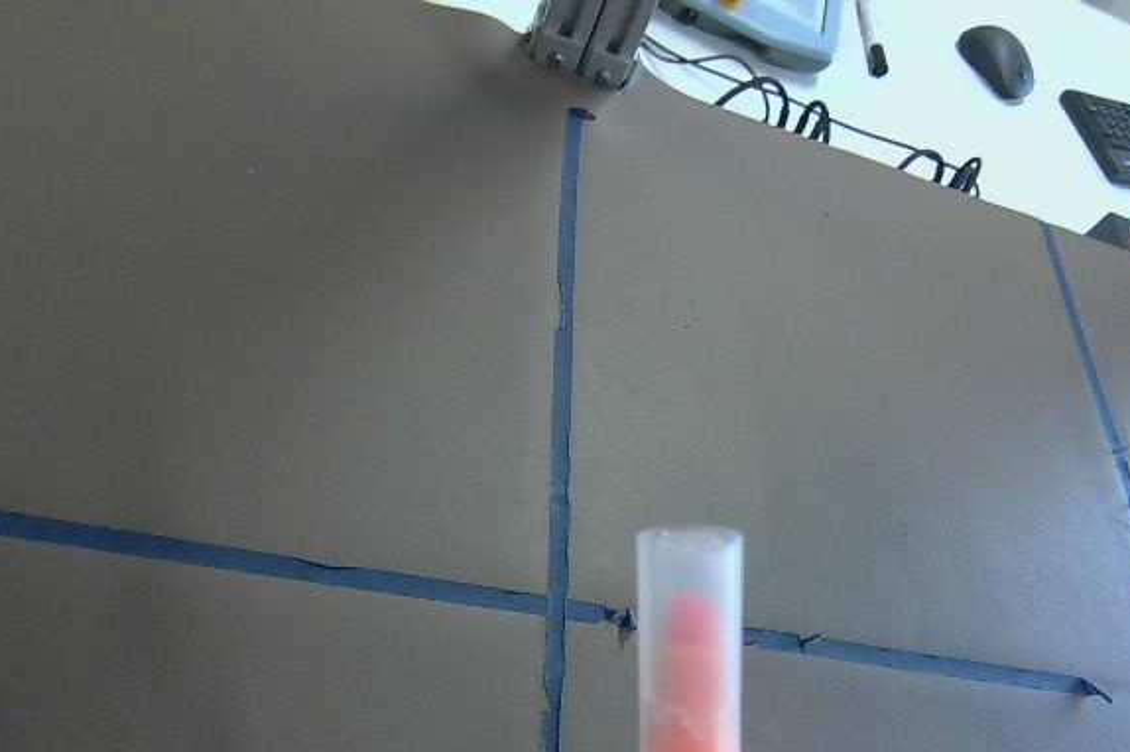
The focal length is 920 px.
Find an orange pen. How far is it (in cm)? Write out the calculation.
Position in the image: (688, 565)
Endpoints: (640, 736), (739, 736)
Apparent span = 739 - 640 = 99 px
Real span ≈ 1.5 cm
Depth = focal length · real span / apparent span = 920 · 1.5 / 99 = 13.9 cm
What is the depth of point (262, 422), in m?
0.403
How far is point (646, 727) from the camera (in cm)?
14.0
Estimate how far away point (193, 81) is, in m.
0.485
